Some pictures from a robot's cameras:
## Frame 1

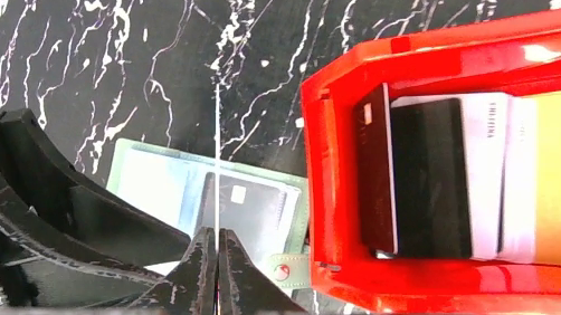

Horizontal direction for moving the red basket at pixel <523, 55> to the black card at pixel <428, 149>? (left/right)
Left.
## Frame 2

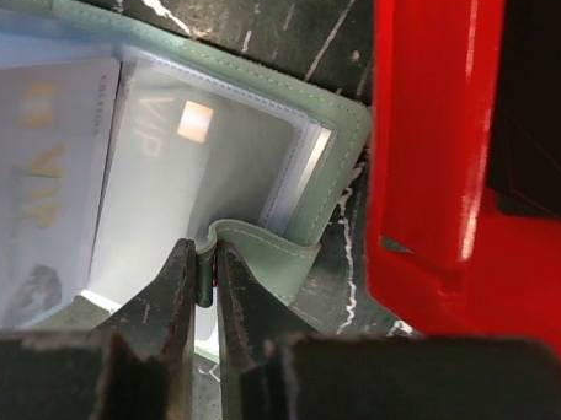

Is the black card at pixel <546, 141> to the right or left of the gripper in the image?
Right.
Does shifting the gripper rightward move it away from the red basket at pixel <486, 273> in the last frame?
No.
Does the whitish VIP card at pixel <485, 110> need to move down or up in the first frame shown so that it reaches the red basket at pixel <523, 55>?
Up.
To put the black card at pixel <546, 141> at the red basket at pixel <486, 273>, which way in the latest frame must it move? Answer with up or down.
Down.
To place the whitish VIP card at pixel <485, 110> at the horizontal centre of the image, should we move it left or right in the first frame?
Left.
